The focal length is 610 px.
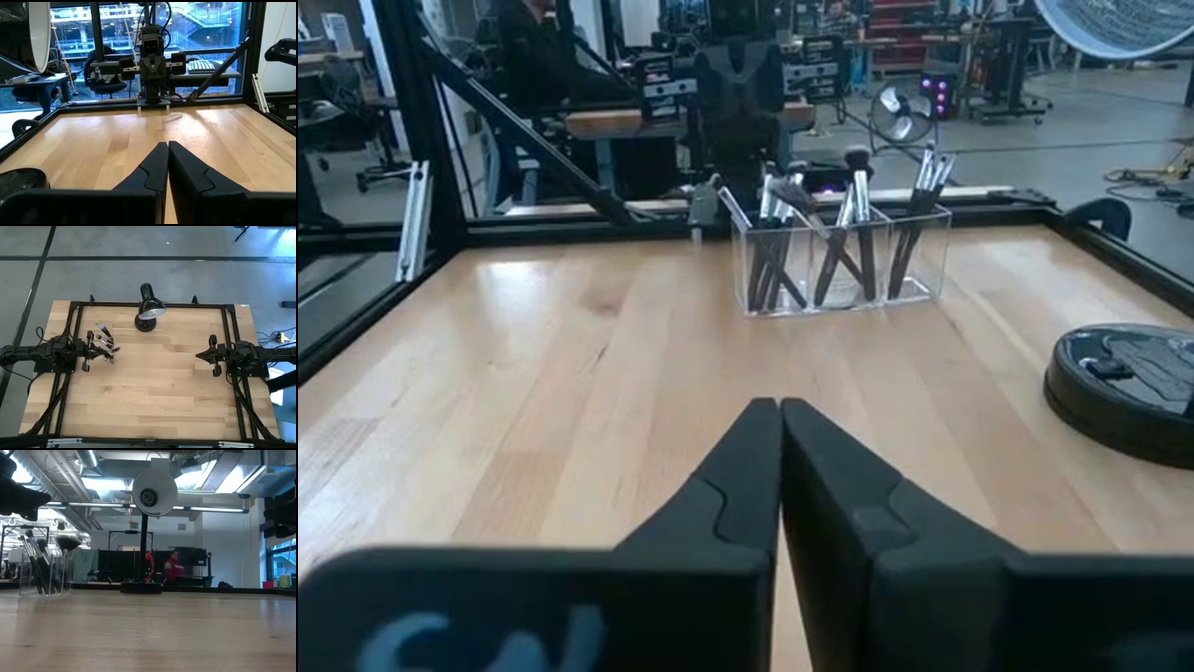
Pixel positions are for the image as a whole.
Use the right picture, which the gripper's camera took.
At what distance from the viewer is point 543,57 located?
201.5 centimetres

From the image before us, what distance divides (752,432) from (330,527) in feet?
1.06

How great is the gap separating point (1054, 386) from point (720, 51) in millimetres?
374

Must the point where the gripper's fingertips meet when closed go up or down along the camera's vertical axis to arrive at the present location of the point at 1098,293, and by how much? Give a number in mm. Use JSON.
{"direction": "up", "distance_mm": 57}

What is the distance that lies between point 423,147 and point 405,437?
0.42 meters

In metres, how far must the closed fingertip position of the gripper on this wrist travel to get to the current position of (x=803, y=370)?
0.34

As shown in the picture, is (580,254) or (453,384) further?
(580,254)

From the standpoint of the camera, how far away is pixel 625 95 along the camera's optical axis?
7.004ft

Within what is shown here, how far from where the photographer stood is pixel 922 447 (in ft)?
1.20

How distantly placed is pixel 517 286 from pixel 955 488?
18.41 inches

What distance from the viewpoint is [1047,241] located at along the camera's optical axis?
0.69 metres

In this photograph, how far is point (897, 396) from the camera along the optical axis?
1.367 feet

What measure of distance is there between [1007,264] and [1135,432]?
310 millimetres

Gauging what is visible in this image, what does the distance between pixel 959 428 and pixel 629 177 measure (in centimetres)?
191.6

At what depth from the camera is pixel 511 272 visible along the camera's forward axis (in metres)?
0.65

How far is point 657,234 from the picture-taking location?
2.428 feet

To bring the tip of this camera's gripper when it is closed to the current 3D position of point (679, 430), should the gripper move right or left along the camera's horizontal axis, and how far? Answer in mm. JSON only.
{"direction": "left", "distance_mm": 48}

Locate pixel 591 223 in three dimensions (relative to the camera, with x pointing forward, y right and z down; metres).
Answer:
(0.751, -0.194, -0.142)

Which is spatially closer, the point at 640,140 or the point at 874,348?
the point at 874,348

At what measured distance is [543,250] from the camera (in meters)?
0.71

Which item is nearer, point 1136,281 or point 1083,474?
point 1083,474

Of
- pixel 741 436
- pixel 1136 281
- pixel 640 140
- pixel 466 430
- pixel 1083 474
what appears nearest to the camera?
pixel 741 436

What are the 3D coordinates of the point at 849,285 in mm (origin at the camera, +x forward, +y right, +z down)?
(550, 92, -46)

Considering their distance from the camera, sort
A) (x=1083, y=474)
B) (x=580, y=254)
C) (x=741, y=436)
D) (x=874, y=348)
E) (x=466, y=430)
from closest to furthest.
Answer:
(x=741, y=436), (x=1083, y=474), (x=466, y=430), (x=874, y=348), (x=580, y=254)

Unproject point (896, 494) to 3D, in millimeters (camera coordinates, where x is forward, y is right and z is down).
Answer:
(71, 17, 18)

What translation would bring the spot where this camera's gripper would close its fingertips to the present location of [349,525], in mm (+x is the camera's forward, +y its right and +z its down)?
(200, -217, 82)

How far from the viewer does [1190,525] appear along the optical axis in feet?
0.99
